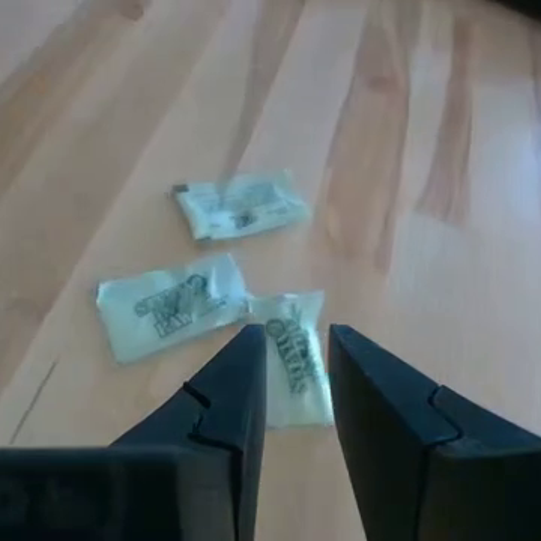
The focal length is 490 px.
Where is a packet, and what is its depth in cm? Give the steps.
Position in the image: (169, 305)
Endpoints: (105, 326), (242, 277)
Size in pixels = √((242 − 105)² + (326 − 277)²) = 145 px
Actual size ≈ 6.1 cm
Depth = focal length × actual size ÷ size in pixels = 490 × 6.1 ÷ 145 = 20.6 cm
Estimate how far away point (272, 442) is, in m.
0.182
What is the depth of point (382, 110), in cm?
30.6
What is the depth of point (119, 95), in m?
0.257
